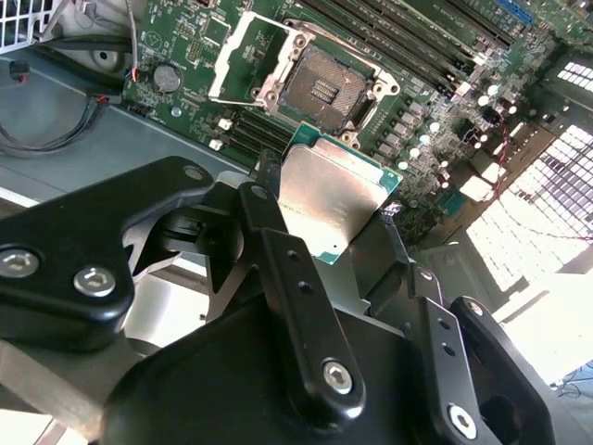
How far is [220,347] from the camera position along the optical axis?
0.07 m

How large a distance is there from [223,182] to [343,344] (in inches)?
2.70

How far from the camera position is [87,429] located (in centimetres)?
5.5

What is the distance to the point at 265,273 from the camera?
0.08 meters

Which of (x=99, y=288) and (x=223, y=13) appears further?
(x=223, y=13)

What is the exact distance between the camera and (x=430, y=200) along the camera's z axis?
13.71 inches

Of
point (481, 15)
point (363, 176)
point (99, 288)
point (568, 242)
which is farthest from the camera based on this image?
point (481, 15)

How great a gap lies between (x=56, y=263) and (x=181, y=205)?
0.04m

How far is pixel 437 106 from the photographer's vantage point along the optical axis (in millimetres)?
297

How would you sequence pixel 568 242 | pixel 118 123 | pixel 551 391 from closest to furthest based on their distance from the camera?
pixel 551 391 → pixel 568 242 → pixel 118 123

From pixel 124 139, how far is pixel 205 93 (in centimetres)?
7.3

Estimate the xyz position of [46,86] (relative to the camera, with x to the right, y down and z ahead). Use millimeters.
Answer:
(-188, -101, 274)

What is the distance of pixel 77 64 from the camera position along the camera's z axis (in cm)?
30.0

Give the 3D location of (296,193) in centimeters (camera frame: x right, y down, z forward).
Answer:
(0.1, -1.1, 14.5)

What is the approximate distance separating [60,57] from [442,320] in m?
0.35

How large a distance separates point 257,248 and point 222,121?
0.22 meters

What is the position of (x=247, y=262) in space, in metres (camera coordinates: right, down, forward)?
(-0.012, 0.011, 0.091)

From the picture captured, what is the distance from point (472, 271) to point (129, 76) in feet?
1.01

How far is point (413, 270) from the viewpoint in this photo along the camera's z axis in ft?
0.39

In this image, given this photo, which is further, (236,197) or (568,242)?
(568,242)

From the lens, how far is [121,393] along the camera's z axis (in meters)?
0.05

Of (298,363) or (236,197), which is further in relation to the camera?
(236,197)

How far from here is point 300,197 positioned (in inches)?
5.74
